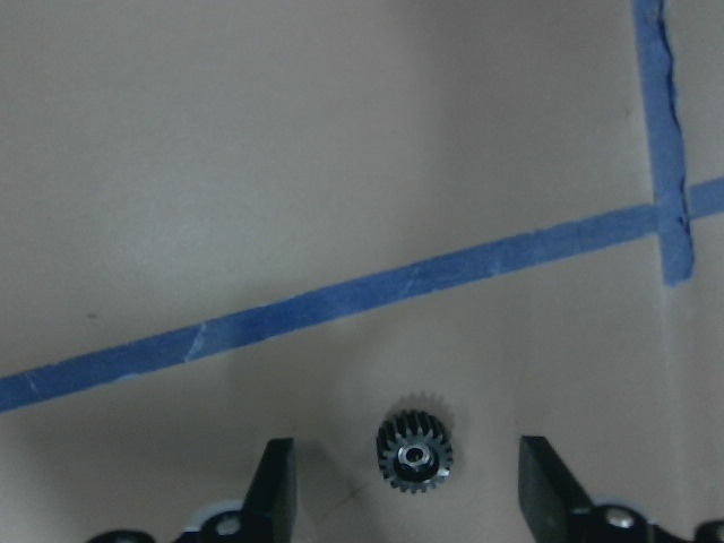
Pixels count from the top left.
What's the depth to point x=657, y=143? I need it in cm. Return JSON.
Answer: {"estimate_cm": 14.4}
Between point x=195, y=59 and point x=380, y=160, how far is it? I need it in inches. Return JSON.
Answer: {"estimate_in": 2.1}
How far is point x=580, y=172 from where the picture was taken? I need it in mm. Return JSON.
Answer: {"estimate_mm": 144}
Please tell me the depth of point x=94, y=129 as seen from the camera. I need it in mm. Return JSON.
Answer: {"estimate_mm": 133}
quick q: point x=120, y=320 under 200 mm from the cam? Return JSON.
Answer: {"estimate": true}
